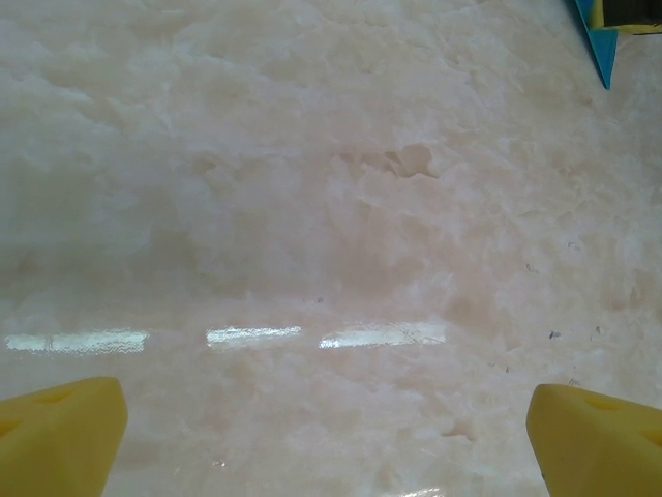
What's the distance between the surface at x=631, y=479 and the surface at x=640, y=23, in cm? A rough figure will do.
46
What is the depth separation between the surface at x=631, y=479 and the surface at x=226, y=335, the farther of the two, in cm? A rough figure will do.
17
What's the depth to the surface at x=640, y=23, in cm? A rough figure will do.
37
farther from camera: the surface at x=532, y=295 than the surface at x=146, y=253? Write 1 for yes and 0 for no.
1
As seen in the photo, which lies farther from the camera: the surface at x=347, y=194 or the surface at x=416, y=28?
surface at x=416, y=28
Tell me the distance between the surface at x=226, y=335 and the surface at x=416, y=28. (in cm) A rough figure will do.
28
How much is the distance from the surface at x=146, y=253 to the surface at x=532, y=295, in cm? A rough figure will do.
28
